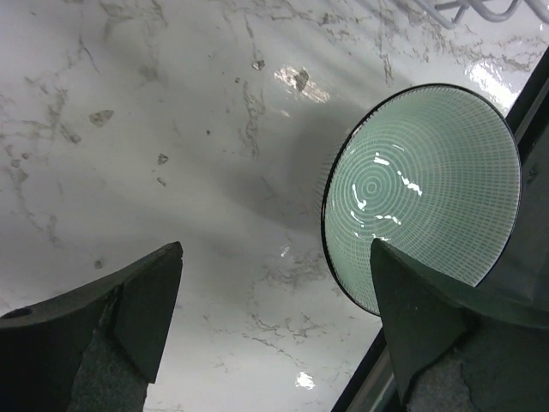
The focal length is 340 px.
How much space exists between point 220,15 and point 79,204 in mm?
117

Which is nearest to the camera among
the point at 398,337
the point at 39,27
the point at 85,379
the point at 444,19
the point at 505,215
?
the point at 85,379

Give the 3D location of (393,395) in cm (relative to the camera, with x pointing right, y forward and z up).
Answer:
(8.6, 25.1, -14.2)

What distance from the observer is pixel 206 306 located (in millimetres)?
198

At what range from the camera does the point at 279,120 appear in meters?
0.19

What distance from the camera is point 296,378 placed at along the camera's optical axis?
0.23 m

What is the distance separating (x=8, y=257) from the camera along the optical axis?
162 mm

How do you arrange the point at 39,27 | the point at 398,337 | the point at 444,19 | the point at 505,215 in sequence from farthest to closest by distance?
the point at 444,19, the point at 505,215, the point at 39,27, the point at 398,337

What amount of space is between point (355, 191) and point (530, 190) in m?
0.15

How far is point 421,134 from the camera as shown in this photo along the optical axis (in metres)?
0.19

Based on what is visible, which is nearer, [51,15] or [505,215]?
[51,15]

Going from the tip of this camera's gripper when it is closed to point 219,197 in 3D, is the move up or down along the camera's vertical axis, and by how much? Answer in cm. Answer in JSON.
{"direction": "up", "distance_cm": 2.4}

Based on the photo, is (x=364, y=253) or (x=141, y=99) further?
(x=364, y=253)

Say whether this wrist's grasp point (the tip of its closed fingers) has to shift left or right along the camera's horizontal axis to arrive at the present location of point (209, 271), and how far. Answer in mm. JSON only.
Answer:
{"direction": "left", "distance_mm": 38}

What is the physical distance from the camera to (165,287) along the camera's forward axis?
126mm

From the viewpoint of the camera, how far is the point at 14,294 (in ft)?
0.55

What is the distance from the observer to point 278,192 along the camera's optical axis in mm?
195

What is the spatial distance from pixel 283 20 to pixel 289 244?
0.12m

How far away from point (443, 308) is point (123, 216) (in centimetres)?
15.3

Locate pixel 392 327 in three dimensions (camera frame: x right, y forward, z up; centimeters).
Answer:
(4.0, 12.0, -4.3)

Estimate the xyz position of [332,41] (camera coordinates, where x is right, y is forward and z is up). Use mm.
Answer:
(29, 184, 91)

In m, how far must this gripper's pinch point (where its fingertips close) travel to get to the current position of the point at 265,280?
0.06

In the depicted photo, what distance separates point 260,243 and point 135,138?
8.8cm

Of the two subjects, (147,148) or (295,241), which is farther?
(295,241)

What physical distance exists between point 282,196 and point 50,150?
4.67 inches

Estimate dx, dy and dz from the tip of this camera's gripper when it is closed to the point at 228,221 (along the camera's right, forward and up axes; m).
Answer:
(-0.027, 0.041, 0.010)

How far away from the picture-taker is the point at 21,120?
15.1 centimetres
